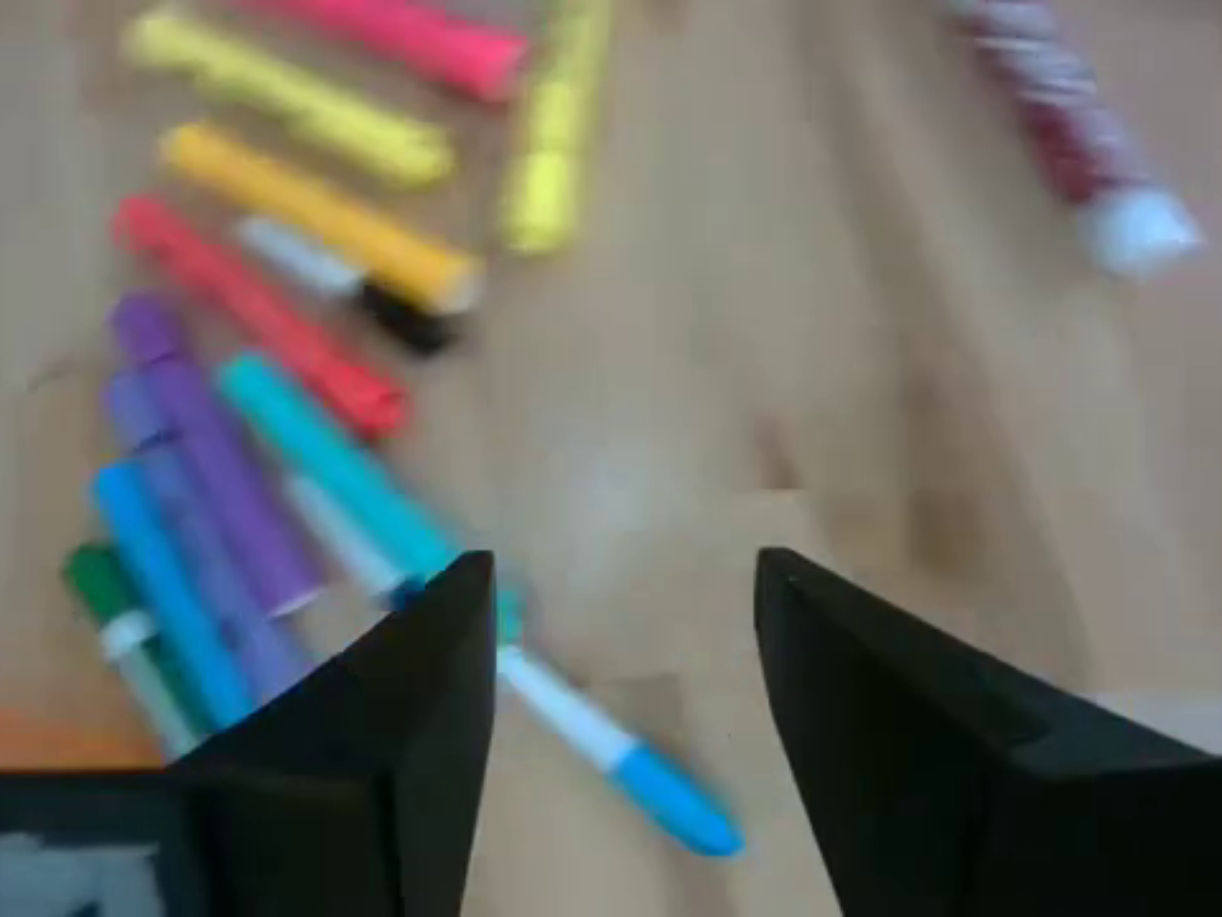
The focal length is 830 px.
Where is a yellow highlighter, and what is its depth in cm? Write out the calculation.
Pixel: (548, 166)
Endpoints: (524, 119), (589, 130)
Span in the image = √((589 − 524)² + (130 − 119)²) = 66 px
Physical span ≈ 2.0 cm
Distance = focal length × physical span ÷ span in the image = 830 × 2.0 ÷ 66 = 25.2 cm
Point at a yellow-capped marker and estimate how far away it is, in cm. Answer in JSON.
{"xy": [418, 268], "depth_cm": 25.0}
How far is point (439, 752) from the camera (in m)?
0.073
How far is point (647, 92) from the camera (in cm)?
25.0
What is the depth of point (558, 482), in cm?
24.9
